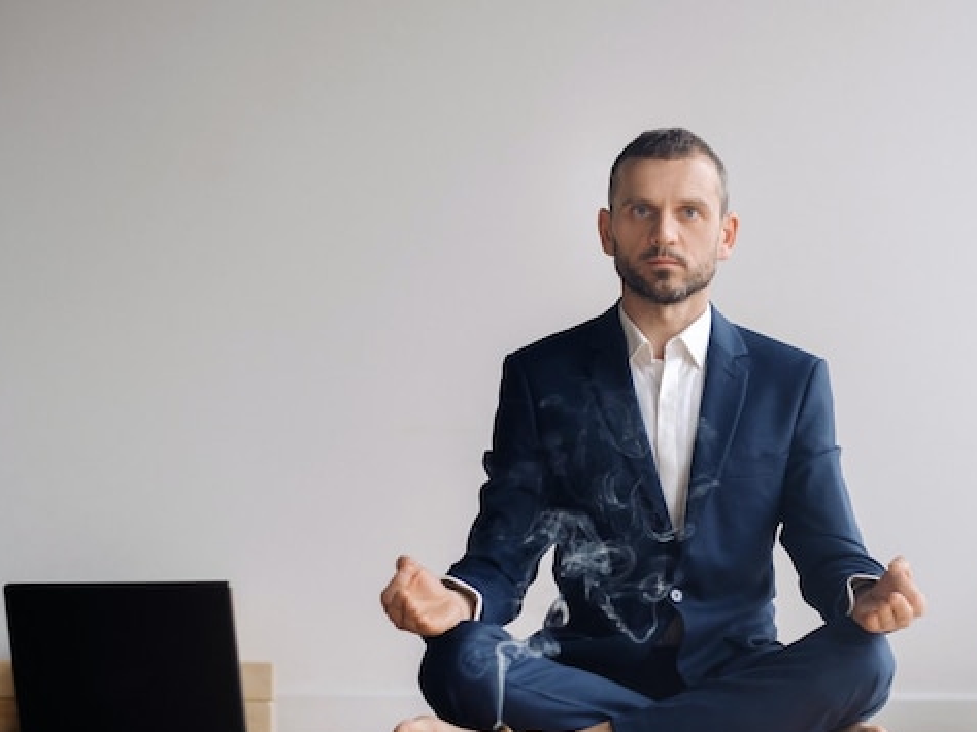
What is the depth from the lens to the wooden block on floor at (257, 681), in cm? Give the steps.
Edges: (257, 661), (257, 700)
Actual size across the view ≈ 8.9 cm
Size in the image = 700 - 661 = 39 px
Focal length ≈ 1840 px
Depth = focal length × actual size / size in the image = 1840 × 8.9 / 39 = 419.9 cm
